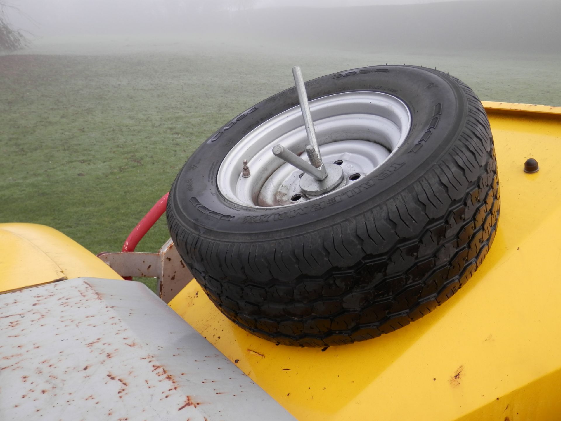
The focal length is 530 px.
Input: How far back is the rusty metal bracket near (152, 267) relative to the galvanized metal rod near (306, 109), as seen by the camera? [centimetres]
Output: about 29.5 cm
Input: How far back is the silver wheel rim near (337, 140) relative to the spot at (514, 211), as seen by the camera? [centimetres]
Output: about 22.2 cm
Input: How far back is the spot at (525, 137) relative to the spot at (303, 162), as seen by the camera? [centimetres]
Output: about 14.5 cm
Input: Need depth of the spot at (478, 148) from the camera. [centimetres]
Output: about 79.2 cm
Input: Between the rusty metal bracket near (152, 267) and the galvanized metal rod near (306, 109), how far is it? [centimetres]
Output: about 56.9 cm
